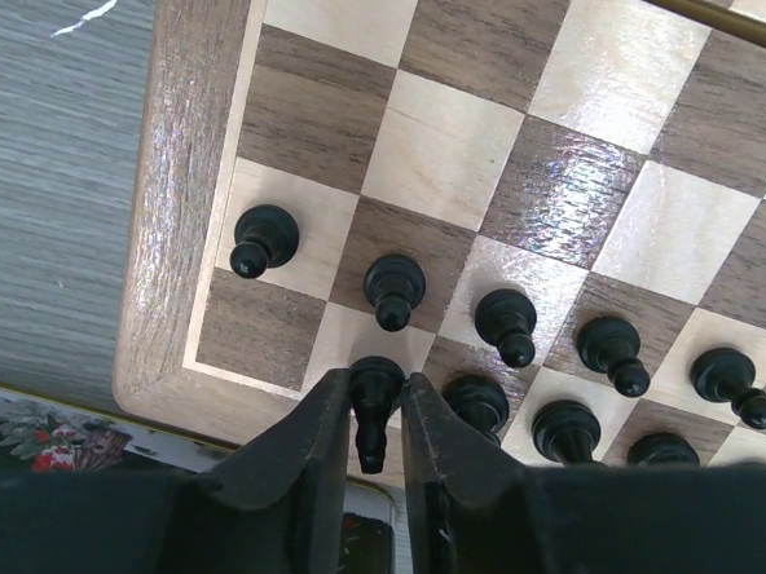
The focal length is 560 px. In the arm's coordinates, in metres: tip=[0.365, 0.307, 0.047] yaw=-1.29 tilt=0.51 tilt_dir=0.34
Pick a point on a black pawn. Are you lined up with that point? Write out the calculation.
Black pawn: at (267, 229)
Going straight down, the gripper lands at: (372, 384)
Gap right in the image ≈ -0.023 m
Gap up in the image ≈ 0.042 m
Image right, in the arm's axes = (cos(yaw), sin(yaw)) = (cos(-1.29), sin(-1.29)) = (0.277, -0.961)
Image up, in the arm's axes = (-sin(yaw), cos(yaw)) = (0.961, 0.277)
Move = gap right × image right + gap up × image up = -0.023 × (0.277, -0.961) + 0.042 × (0.961, 0.277) = (0.034, 0.034) m
Target = tip + move = (0.365, 0.307) + (0.034, 0.034) = (0.399, 0.341) m
Length of the move = √(0.034² + 0.034²) = 0.048 m
Lined up (within 0.02 m)? 0.048 ≥ 0.02, so no
